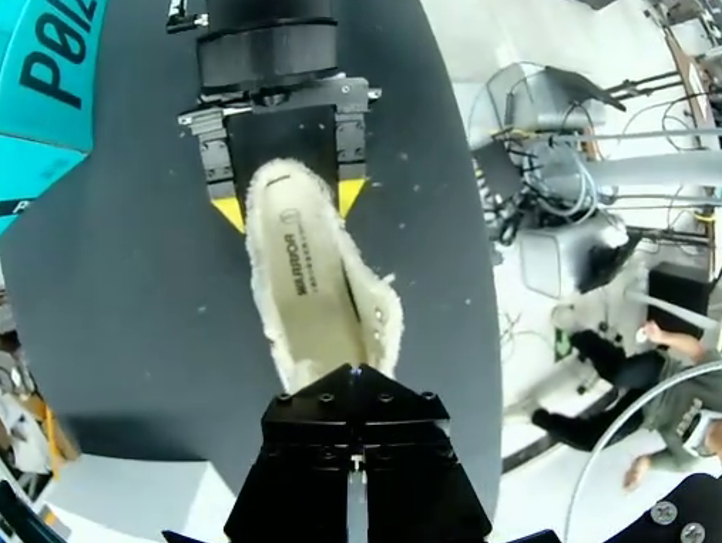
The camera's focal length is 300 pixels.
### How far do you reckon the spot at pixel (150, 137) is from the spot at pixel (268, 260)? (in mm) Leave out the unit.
180

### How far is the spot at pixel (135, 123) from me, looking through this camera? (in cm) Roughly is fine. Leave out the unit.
21

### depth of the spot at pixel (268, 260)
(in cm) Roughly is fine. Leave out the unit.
21

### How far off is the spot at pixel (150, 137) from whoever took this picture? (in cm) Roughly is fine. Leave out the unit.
22

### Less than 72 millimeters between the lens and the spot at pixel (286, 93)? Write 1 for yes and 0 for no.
0

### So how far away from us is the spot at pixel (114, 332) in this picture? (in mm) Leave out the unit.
240

